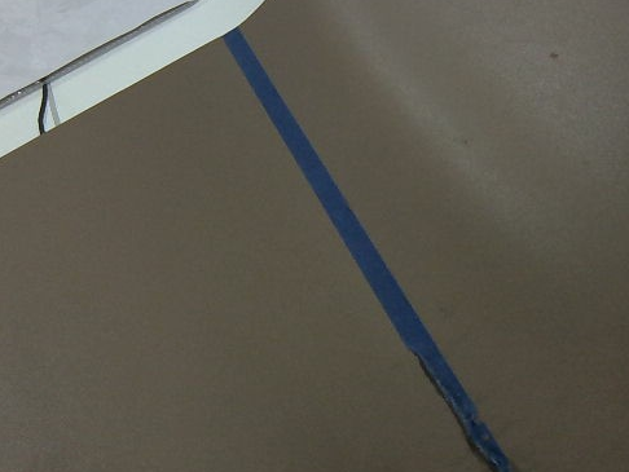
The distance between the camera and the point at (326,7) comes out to thirty-one centimetres.
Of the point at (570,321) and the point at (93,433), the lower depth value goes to the point at (570,321).
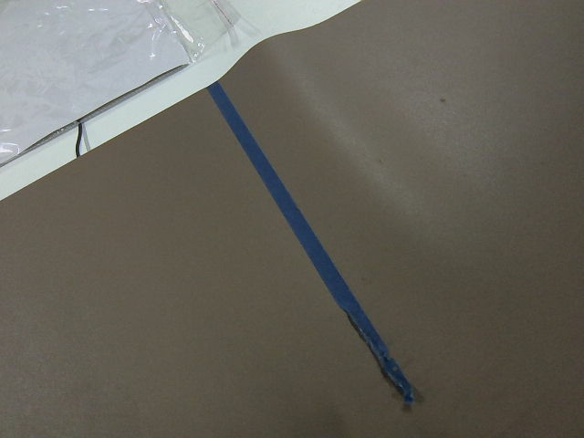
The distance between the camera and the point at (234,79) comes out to thirty-two centimetres.
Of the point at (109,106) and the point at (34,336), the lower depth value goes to the point at (34,336).
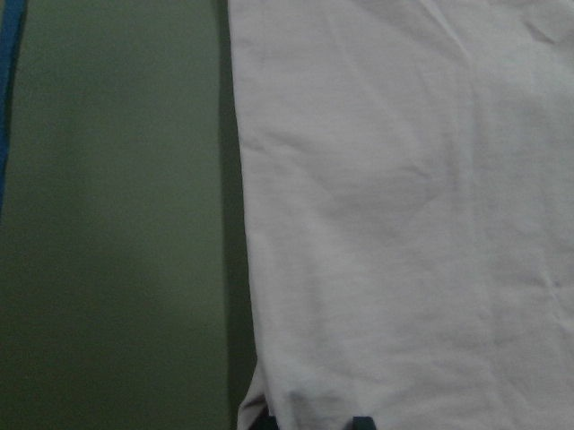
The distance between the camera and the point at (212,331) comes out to seventeen centimetres.
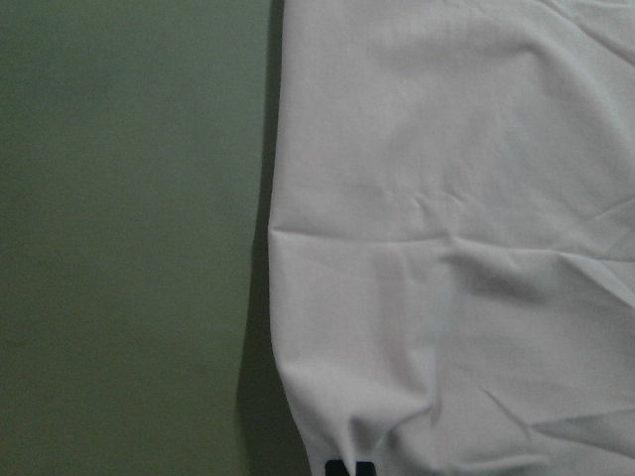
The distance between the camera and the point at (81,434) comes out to sixteen centimetres.
